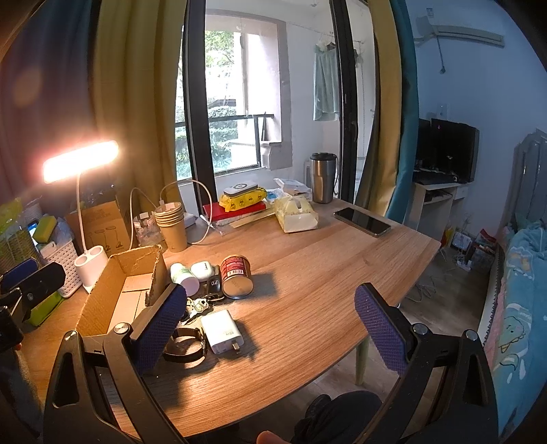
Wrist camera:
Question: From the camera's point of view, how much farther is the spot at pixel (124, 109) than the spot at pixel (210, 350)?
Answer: Behind the spot at pixel (210, 350), at a greater camera distance, sits the spot at pixel (124, 109), by 15.3 centimeters.

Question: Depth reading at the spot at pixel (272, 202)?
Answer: The depth of the spot at pixel (272, 202) is 68.3 centimeters.

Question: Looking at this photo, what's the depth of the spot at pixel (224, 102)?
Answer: The distance from the camera to the spot at pixel (224, 102) is 216.7 centimeters.

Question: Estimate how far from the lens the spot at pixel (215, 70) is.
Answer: The spot at pixel (215, 70) lies at roughly 196.2 centimeters from the camera.

